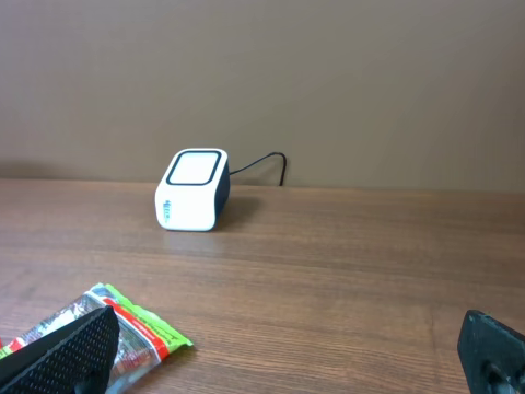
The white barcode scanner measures 0.103 metres across.
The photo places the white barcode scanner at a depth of 0.503 metres.
